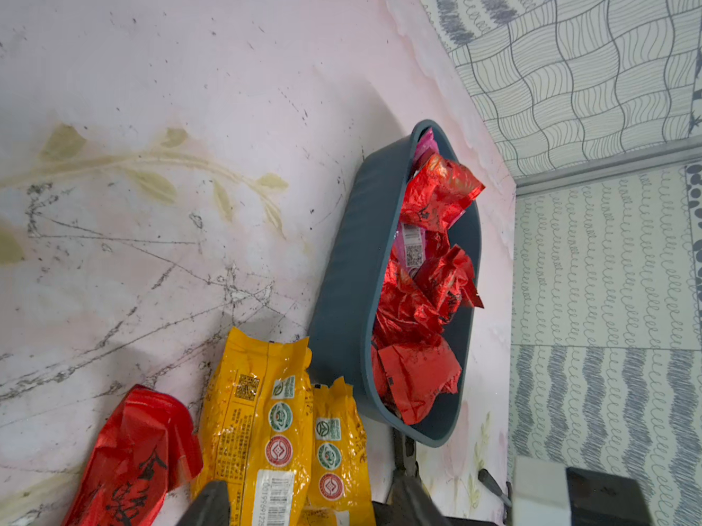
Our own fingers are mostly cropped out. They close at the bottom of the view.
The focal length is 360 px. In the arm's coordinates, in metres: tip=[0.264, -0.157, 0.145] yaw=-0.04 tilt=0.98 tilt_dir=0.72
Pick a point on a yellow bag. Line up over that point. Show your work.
Yellow bag: pixel (255, 433)
Where the gripper would land: (149, 439)
Error right in the picture: about 0.055 m
Error up in the picture: about -0.005 m
Picture right, in the arm's axes = (cos(yaw), sin(yaw)) = (cos(-0.04), sin(-0.04)) = (0.999, -0.040)
Picture up, in the arm's axes = (-sin(yaw), cos(yaw)) = (0.040, 0.999)
Move = error right * picture right + error up * picture up = 0.055 * (0.999, -0.040) + (-0.005) * (0.040, 0.999) = (0.055, -0.007) m
Target = tip + move = (0.264, -0.157) + (0.055, -0.007) = (0.319, -0.164) m
Distance to move = sqrt(0.055^2 + (-0.007)^2) = 0.055 m
Lined up before the move (within 0.02 m)? 0.055 >= 0.02, so no
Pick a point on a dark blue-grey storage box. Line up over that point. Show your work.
Dark blue-grey storage box: pixel (357, 263)
Where the gripper would land: (149, 439)
Error right in the picture: about 0.138 m
Error up in the picture: about 0.098 m
Picture right, in the arm's axes = (cos(yaw), sin(yaw)) = (cos(-0.04), sin(-0.04)) = (0.999, -0.040)
Picture up, in the arm's axes = (-sin(yaw), cos(yaw)) = (0.040, 0.999)
Move = error right * picture right + error up * picture up = 0.138 * (0.999, -0.040) + 0.098 * (0.040, 0.999) = (0.142, 0.092) m
Target = tip + move = (0.264, -0.157) + (0.142, 0.092) = (0.406, -0.065) m
Distance to move = sqrt(0.142^2 + 0.092^2) = 0.169 m
Lined up before the move (within 0.02 m)? 0.169 >= 0.02, so no
